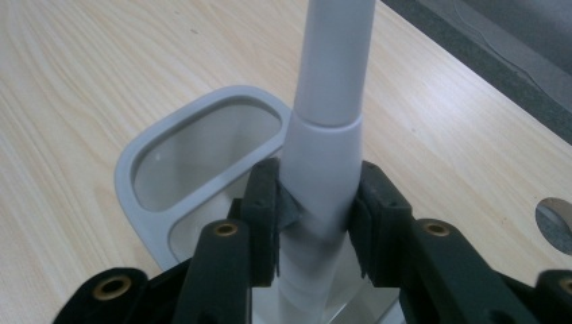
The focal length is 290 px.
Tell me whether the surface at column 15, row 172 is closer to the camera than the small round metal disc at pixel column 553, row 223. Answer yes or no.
Yes.

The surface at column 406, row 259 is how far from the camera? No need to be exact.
Roughly 7 cm.

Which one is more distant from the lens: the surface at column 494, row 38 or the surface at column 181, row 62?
The surface at column 494, row 38.

